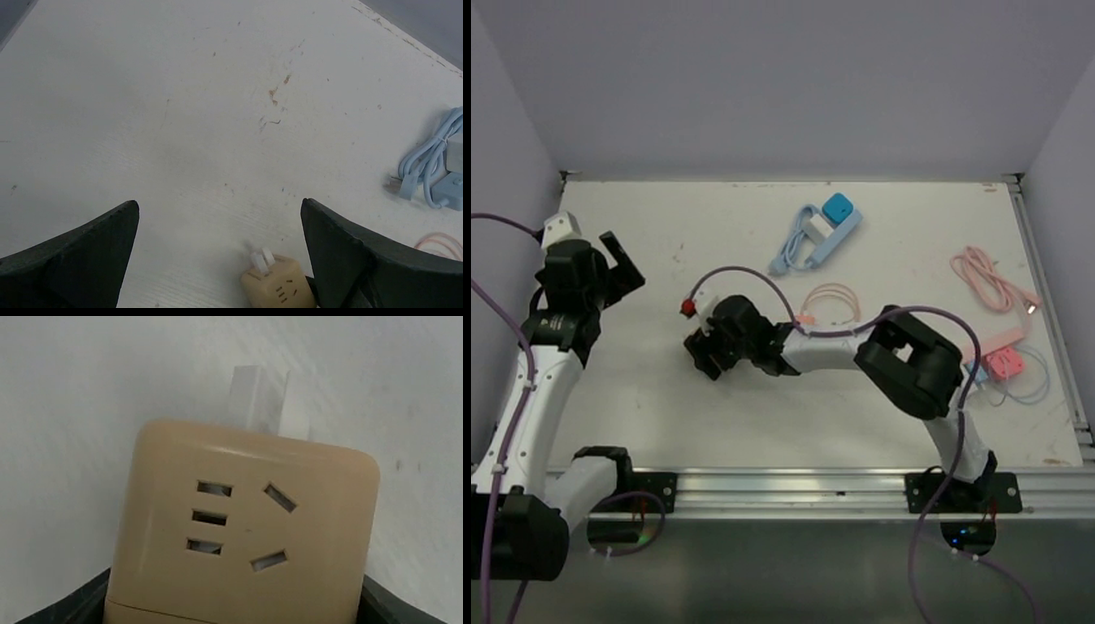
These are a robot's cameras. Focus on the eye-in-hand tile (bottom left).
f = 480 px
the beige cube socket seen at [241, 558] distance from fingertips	5 centimeters.
